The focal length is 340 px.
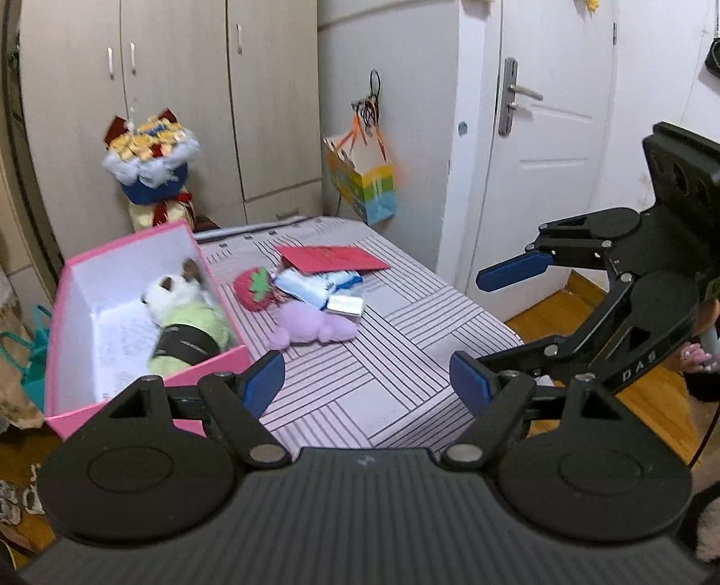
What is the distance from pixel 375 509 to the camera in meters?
0.044

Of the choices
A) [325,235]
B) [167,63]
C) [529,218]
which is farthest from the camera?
[529,218]

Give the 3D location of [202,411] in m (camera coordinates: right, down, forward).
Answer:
(-0.048, 0.040, 0.086)

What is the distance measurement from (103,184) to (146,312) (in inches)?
27.43

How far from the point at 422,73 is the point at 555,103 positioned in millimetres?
481

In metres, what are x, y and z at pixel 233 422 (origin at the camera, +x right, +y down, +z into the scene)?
(-0.031, 0.035, 0.072)

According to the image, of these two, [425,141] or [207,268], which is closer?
[207,268]

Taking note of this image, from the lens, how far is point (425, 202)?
901mm

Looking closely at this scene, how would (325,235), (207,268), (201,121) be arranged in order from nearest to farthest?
(207,268) → (325,235) → (201,121)

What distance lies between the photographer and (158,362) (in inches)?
11.13

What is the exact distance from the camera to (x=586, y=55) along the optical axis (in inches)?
31.27

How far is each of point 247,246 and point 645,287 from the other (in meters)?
0.599

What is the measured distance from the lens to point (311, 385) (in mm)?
358

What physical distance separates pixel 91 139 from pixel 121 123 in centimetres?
17.9

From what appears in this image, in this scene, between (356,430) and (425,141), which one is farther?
(425,141)

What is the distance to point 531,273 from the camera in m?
0.219

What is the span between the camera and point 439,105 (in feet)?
2.409

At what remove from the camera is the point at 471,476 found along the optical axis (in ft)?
0.167

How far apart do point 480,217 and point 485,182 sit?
0.358ft

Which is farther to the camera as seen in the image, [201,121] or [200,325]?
[201,121]

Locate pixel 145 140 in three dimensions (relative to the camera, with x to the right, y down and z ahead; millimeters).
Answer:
(-538, -337, 649)

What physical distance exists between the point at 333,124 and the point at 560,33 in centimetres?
88.7

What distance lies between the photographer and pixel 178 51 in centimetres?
73.8
